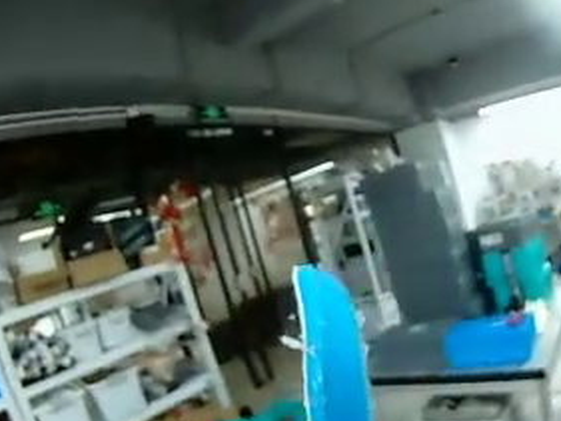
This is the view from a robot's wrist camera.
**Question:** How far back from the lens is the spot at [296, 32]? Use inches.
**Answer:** about 157.3 in

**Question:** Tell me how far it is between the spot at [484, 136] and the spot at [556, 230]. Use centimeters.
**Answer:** about 170.0 cm

